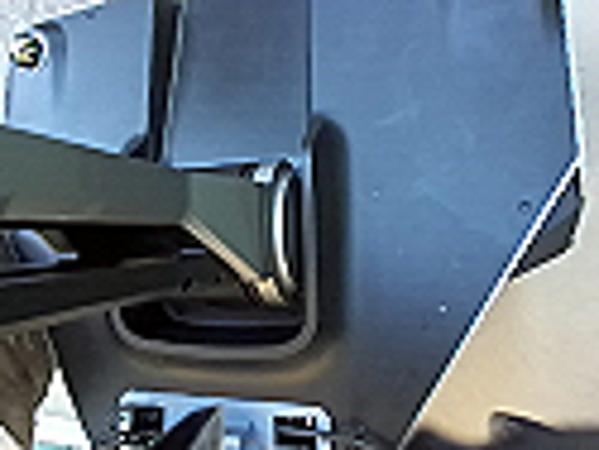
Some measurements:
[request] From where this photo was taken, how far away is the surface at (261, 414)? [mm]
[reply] 404
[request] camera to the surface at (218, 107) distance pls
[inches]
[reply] 20.0
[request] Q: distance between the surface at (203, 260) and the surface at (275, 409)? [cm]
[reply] 18.7
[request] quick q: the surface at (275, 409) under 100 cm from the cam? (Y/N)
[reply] Y
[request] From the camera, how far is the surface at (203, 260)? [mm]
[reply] 293
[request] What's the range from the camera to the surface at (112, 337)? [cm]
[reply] 47.3
